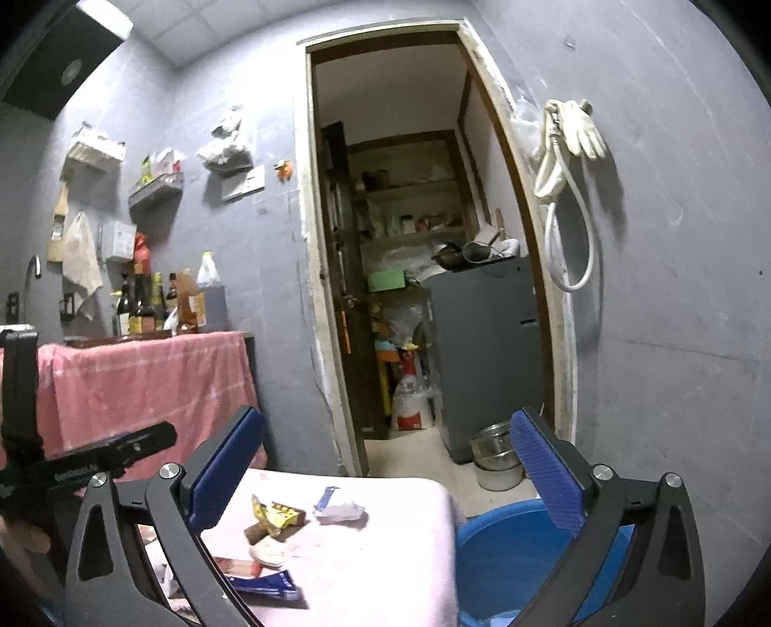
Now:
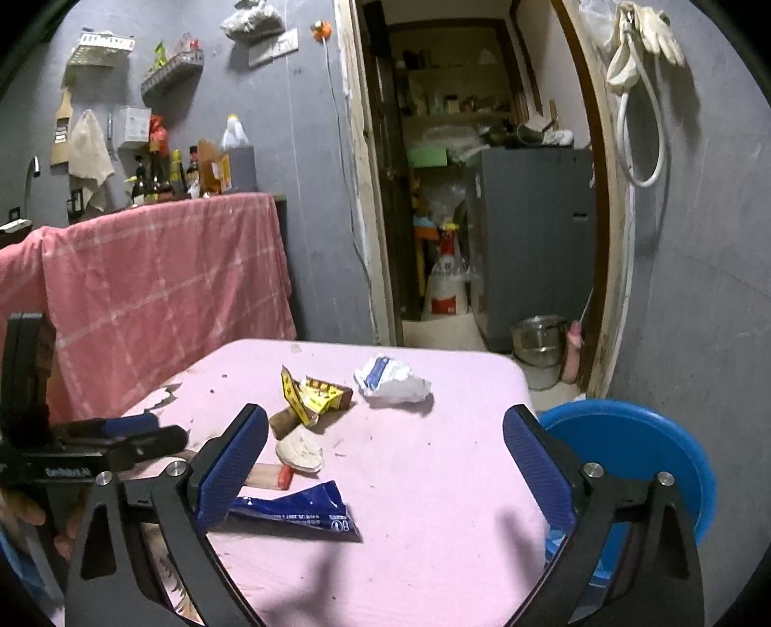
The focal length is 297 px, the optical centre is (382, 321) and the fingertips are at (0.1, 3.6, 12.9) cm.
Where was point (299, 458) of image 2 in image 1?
[267, 557]
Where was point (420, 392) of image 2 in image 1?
[357, 513]
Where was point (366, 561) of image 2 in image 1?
[309, 620]
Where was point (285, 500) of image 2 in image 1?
[254, 580]
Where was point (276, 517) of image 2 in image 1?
[248, 589]
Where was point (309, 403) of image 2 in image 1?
[273, 520]
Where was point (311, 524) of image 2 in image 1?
[271, 594]
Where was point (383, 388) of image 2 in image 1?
[329, 510]
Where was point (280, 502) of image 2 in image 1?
[251, 581]
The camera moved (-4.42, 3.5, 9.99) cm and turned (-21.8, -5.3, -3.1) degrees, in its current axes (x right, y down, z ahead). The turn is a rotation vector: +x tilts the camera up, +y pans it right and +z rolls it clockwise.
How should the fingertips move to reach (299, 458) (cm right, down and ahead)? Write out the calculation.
In image 1: (267, 557)
Lens distortion: too large to triangulate
Depth by eye ~ 21.5 cm
Right of the camera ~ -6.7 cm
Down from the camera ~ 11.1 cm
From the fingertips = (right, down, depth) - fingertips = (-6.7, 11.1, 21.5) - (0.1, 3.6, 12.9) = (-6.8, 7.5, 8.6) cm
If I closed now, would that point be between the fingertips? no
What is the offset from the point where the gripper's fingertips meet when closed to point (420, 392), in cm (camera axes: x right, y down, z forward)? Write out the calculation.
In image 1: (357, 513)
Lens distortion: too large to triangulate
Depth by eye ~ 25.4 cm
Right of the camera ~ 3.4 cm
Down from the camera ~ 6.3 cm
From the fingertips = (right, down, depth) - fingertips = (3.4, 6.3, 25.4) - (0.1, 3.6, 12.9) = (3.3, 2.7, 12.5) cm
If I closed now, would that point be between the fingertips? no
